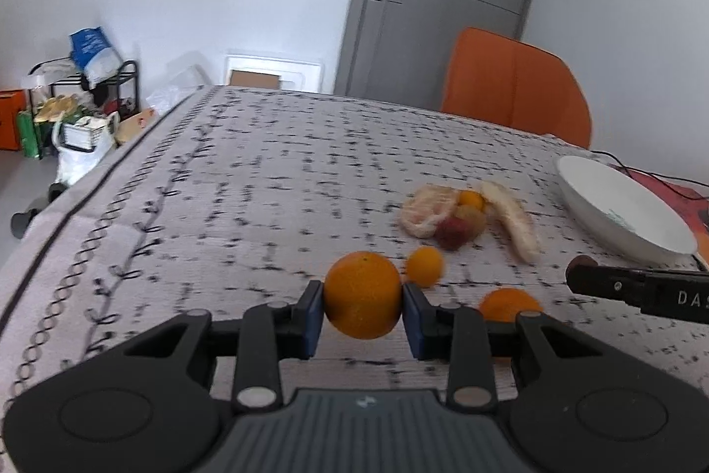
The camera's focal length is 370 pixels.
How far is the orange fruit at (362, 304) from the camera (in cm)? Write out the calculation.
Real span ≈ 3.4 cm
Edges: (362, 251), (362, 339)
Span in pixels = 339 - 251 = 88 px
Distance from the camera = focal length × real span / span in pixels = 370 × 3.4 / 88 = 14.3 cm
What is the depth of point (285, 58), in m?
1.608
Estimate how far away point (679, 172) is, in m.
0.779
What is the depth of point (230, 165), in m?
0.301
